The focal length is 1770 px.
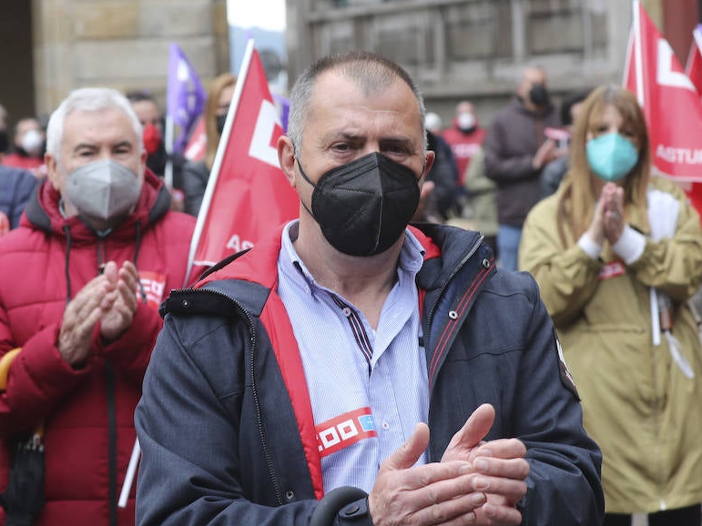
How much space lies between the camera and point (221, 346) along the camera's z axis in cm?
296

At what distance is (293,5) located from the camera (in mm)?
35264

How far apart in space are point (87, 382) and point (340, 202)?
1.59 meters

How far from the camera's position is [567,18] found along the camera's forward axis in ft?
91.1

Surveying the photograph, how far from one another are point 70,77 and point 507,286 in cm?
1258

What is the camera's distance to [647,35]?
7354mm

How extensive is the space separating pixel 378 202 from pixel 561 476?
1.79ft

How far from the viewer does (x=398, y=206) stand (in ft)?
9.77

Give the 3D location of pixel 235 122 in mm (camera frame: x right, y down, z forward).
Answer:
(-363, -442, 5565)

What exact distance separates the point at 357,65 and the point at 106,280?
1.30 meters

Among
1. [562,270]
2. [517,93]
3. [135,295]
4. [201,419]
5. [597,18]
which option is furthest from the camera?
[597,18]

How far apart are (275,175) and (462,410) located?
2.61 meters

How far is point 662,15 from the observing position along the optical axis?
2576cm

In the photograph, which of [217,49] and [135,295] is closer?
[135,295]

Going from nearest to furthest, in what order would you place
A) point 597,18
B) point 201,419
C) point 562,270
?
point 201,419 → point 562,270 → point 597,18

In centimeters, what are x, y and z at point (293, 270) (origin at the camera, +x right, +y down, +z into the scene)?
(-10, 1, 314)

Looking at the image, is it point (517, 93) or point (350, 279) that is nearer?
point (350, 279)

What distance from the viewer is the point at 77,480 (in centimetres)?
434

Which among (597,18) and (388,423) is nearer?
(388,423)

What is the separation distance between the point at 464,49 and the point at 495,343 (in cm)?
2758

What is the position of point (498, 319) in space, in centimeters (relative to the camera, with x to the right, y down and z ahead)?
(26, 10, 307)

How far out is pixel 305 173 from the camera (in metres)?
3.07

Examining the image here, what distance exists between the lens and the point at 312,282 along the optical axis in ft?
10.2
